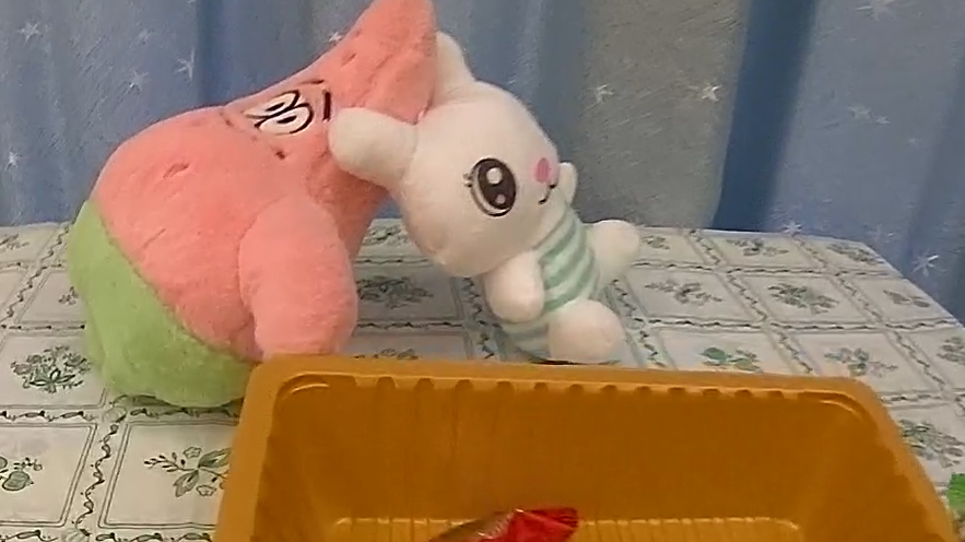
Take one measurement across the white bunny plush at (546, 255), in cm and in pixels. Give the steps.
Actual size ≈ 15.5 cm
Edges: (418, 121), (624, 337)
Apparent size = √((624 − 418)² + (337 − 121)²) = 298 px
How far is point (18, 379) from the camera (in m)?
0.381
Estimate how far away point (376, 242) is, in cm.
55.2
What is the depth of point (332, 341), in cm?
32.1
